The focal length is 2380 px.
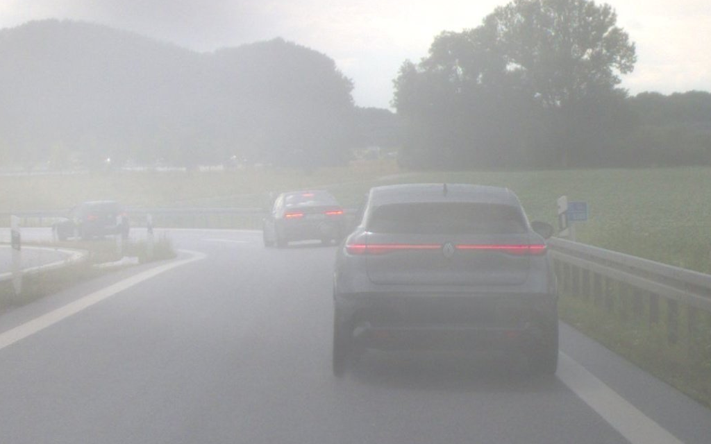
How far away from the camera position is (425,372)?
56.8 feet

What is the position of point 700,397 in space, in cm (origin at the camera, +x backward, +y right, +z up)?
(-1704, 248, -125)

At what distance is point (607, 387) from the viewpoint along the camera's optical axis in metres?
17.5

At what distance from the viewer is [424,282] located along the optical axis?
17.3 metres

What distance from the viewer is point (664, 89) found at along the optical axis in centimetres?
3957

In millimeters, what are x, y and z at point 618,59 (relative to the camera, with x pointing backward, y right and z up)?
(-39642, 4387, 2697)

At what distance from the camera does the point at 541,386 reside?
681 inches

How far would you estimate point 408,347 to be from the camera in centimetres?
1730

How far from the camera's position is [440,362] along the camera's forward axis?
56.9 feet

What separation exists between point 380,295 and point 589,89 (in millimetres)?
22875

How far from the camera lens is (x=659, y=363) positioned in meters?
19.8

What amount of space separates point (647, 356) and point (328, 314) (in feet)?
15.2

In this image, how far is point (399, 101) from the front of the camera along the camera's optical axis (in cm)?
1736

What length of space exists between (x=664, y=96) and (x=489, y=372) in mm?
23015

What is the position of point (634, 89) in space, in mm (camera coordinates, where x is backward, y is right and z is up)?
(-39811, 4669, 2202)
